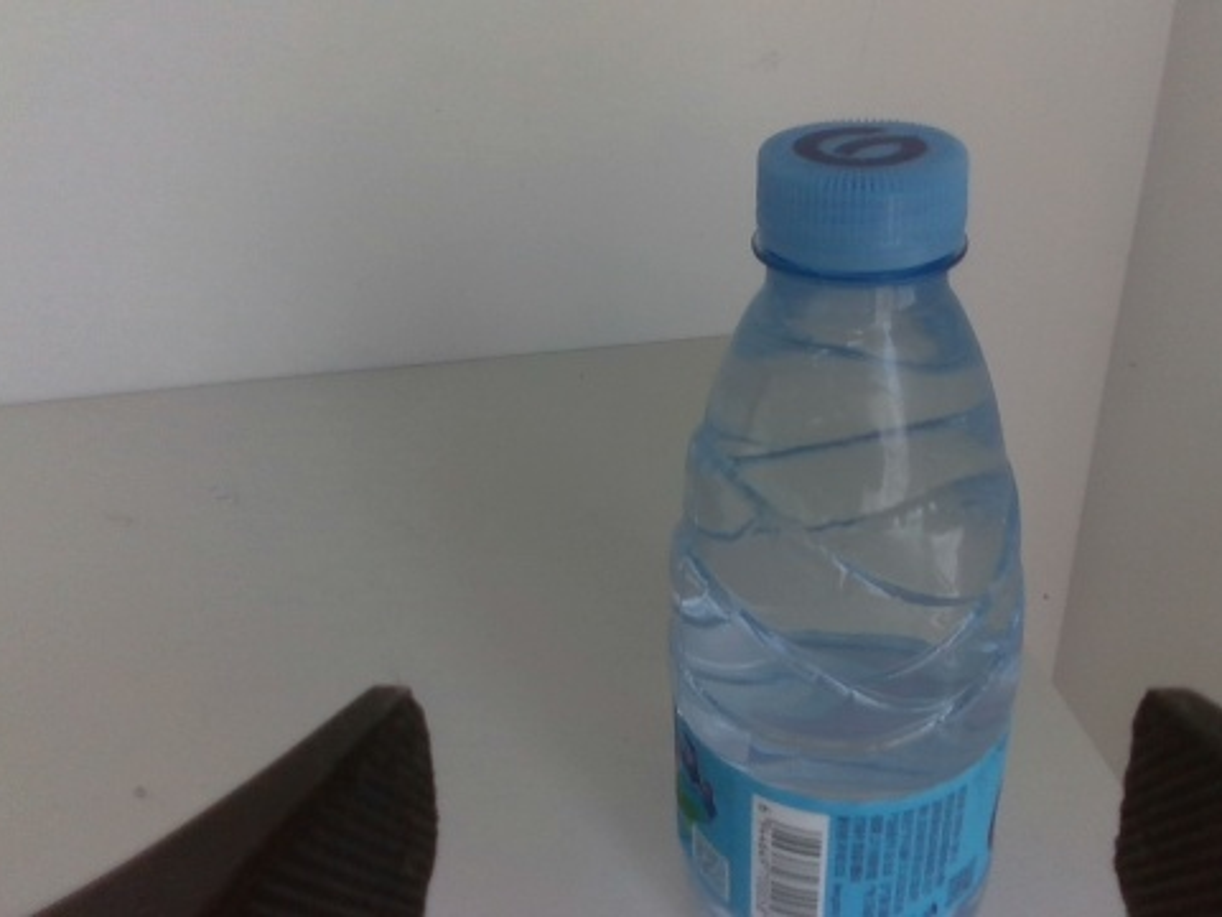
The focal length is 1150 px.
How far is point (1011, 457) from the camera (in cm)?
57.3
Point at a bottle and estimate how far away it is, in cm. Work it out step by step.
Location: (849, 599)
Endpoints: (683, 519), (1017, 519)
Apparent size = 1017 - 683 = 334 px
Actual size ≈ 5.8 cm
Depth = focal length · actual size / apparent size = 1150 · 5.8 / 334 = 20.0 cm
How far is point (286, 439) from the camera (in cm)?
42.5
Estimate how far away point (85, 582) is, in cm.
35.1
